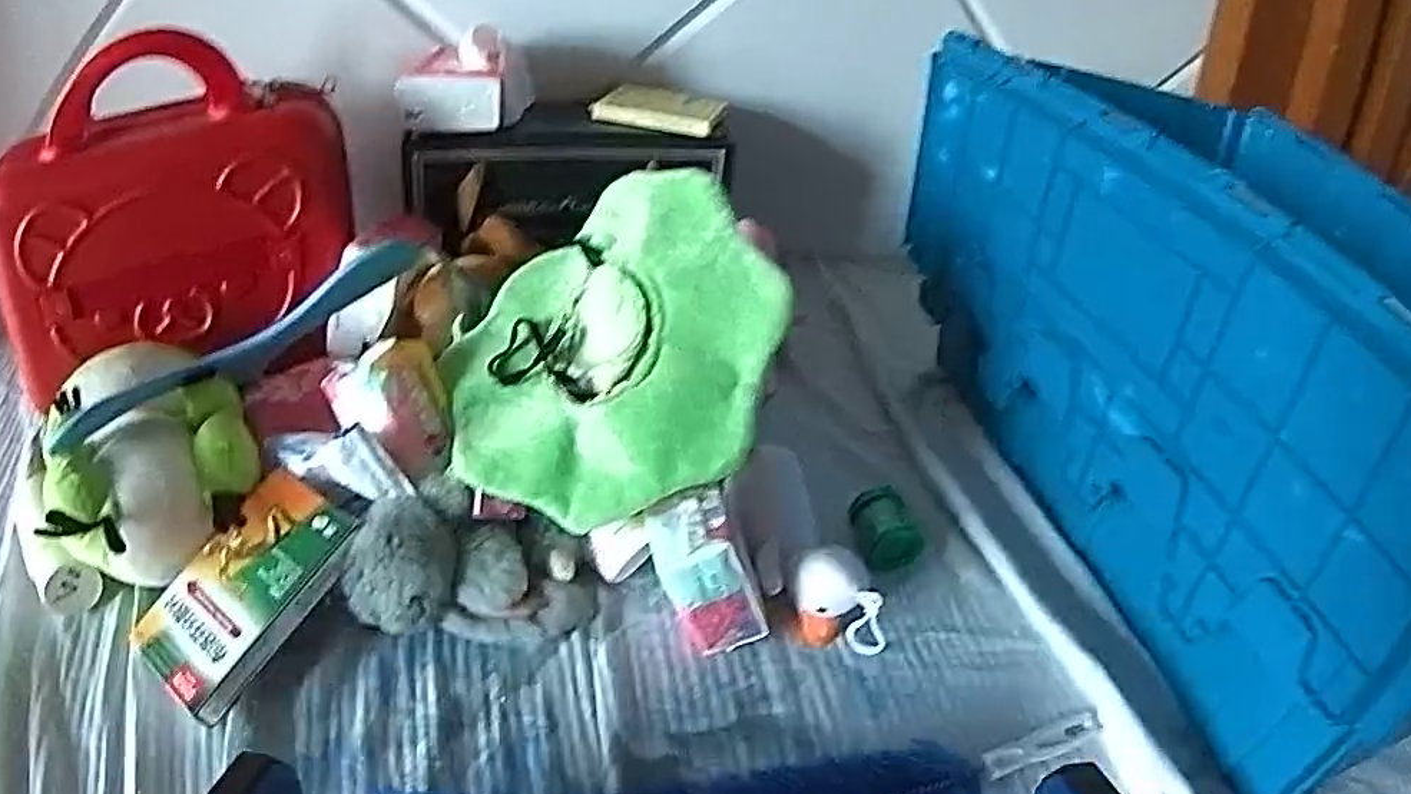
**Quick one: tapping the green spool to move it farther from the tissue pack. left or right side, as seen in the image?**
left

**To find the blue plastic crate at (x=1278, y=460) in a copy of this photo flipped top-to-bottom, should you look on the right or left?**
right

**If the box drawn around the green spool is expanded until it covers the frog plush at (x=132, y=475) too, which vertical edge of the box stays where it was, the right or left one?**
right

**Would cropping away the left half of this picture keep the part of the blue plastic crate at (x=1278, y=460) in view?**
yes

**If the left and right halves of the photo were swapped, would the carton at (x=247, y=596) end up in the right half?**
yes

